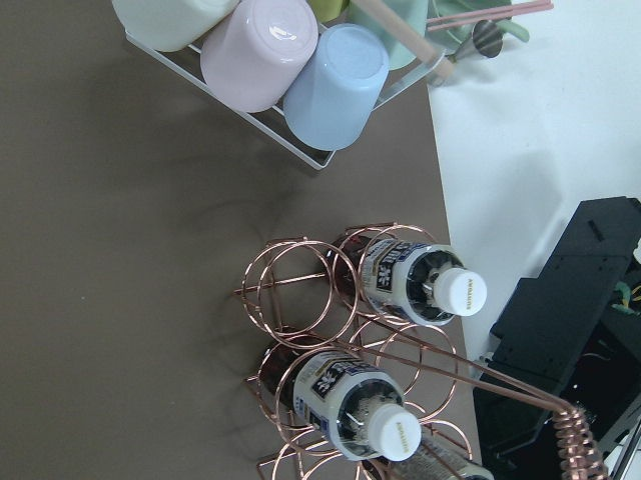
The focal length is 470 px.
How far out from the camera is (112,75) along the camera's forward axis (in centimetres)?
43.0

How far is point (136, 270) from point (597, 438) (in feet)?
1.77

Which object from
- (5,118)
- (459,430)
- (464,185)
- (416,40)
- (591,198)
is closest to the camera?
(416,40)

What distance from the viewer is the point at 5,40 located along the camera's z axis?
400mm

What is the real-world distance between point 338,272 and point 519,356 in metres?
0.30

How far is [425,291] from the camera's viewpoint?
1.065ft

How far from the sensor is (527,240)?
2.373 ft

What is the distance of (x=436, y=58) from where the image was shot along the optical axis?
341 mm

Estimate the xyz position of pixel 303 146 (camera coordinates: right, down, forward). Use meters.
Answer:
(-0.018, -0.101, 0.489)

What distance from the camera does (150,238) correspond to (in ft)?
1.43

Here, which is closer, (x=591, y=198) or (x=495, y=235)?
(x=495, y=235)

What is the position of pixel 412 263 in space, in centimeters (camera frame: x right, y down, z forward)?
(6.5, 1.5, 33.1)

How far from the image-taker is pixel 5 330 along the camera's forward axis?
1.293ft

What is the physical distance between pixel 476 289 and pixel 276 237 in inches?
9.20

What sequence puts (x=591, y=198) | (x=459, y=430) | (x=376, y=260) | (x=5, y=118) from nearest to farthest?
(x=376, y=260) → (x=5, y=118) → (x=459, y=430) → (x=591, y=198)

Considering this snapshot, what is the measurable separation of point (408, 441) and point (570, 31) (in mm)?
774

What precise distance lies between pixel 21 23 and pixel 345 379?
0.41m

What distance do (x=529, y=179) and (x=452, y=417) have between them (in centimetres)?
39.5

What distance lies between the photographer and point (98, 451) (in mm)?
416

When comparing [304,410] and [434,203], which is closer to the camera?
[304,410]

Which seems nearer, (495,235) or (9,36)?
(9,36)

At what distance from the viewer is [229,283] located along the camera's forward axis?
0.46m

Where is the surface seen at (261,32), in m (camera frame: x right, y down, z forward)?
(-0.040, -0.142, 0.315)
